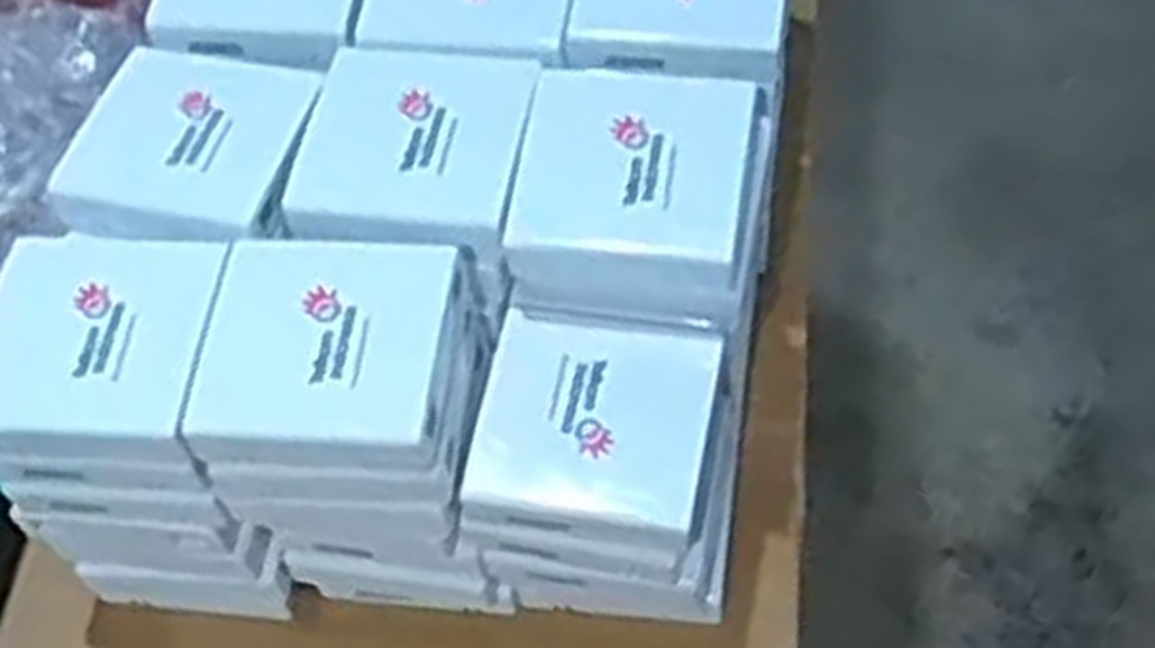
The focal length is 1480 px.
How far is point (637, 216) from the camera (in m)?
0.548
